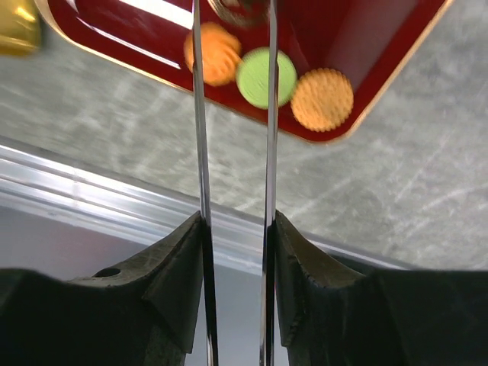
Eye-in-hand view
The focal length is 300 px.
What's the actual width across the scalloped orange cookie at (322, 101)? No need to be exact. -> The real-world width of the scalloped orange cookie at (322, 101) is close to 47 millimetres.
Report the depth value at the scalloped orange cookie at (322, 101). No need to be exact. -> The range from the camera to the scalloped orange cookie at (322, 101) is 232 millimetres.
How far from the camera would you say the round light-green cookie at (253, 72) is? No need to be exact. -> The depth of the round light-green cookie at (253, 72) is 223 millimetres.
